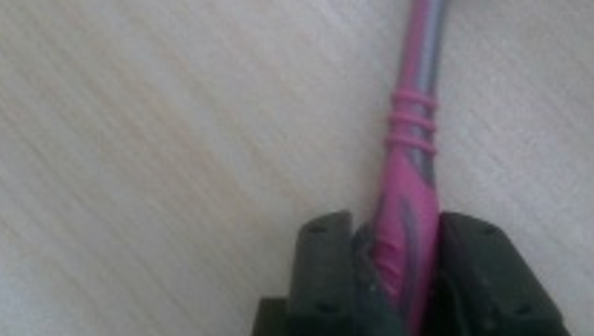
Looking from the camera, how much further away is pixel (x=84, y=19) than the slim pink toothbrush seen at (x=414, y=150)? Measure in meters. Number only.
0.025
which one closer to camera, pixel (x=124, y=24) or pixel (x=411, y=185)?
pixel (x=411, y=185)
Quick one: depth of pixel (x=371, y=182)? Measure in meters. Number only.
0.118
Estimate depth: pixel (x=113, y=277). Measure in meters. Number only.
0.119
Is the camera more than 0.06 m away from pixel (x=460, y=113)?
yes
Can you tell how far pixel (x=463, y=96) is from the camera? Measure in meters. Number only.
0.118
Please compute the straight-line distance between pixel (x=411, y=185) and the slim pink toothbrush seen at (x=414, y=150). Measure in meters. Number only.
0.007
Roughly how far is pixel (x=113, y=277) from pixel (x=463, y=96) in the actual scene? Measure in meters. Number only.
0.075
